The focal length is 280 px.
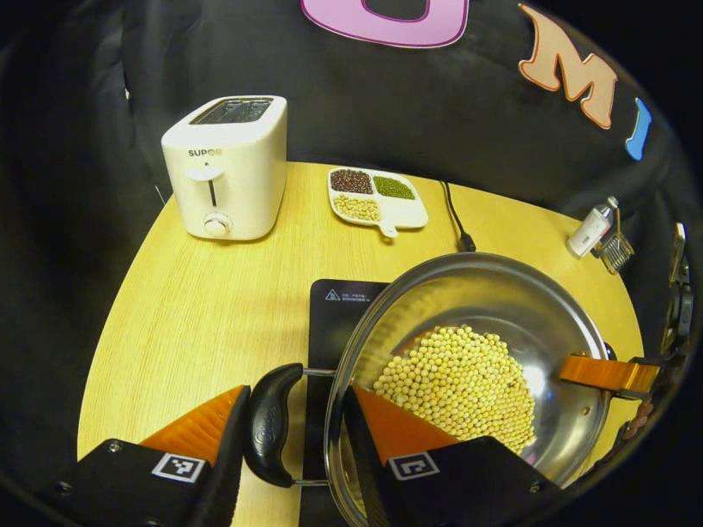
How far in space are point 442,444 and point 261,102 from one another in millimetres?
448

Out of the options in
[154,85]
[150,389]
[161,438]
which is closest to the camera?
[161,438]

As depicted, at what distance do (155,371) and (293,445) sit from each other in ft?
0.495

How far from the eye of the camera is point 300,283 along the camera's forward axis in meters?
0.303

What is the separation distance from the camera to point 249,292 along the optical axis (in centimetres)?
27.9

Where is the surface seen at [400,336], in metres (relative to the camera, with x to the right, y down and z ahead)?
(0.039, 0.063, 0.202)

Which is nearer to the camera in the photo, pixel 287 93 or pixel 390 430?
pixel 390 430

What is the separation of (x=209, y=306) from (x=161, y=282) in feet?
0.237

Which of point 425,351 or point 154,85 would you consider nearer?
point 425,351

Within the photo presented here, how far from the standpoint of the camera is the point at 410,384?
7.65 inches

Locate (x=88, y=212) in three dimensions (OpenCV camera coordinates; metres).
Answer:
(-0.419, -0.105, 0.285)

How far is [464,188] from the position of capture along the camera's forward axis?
1.812 ft

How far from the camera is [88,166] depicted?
0.256 metres

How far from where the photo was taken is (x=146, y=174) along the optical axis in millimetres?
420

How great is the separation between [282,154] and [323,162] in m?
0.177

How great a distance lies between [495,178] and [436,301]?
0.482 meters

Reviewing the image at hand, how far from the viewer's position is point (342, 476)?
95mm

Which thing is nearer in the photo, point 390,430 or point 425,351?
point 390,430

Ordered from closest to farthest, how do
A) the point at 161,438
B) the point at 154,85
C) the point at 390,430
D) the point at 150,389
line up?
the point at 161,438
the point at 390,430
the point at 150,389
the point at 154,85

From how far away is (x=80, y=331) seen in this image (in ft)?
0.922

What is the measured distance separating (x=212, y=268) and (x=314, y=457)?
9.89 inches

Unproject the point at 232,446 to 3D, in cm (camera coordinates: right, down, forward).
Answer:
(-4.3, 8.3, 7.8)

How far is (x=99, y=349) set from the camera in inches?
7.05
